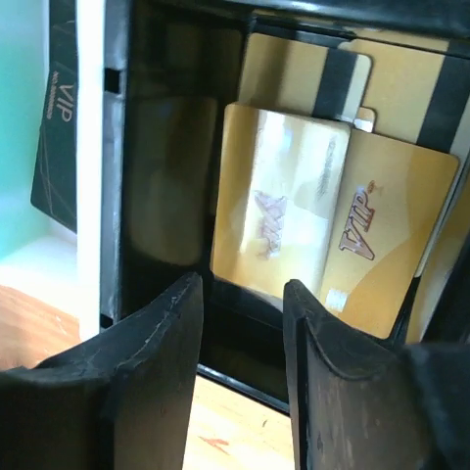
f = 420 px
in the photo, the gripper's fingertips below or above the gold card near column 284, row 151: Below
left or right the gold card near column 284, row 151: Right
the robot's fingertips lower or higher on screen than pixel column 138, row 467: Higher
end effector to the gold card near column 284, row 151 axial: 5.7 centimetres
